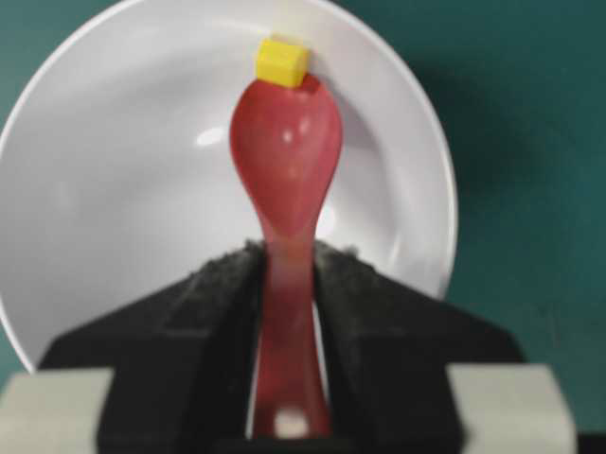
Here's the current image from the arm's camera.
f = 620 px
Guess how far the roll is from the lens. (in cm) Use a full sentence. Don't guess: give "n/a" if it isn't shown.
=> n/a
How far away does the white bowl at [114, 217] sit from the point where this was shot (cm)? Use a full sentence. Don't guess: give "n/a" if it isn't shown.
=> The range from the camera to the white bowl at [114, 217] is 23.7 cm.
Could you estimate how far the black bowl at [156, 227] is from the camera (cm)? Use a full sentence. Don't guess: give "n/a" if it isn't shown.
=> n/a
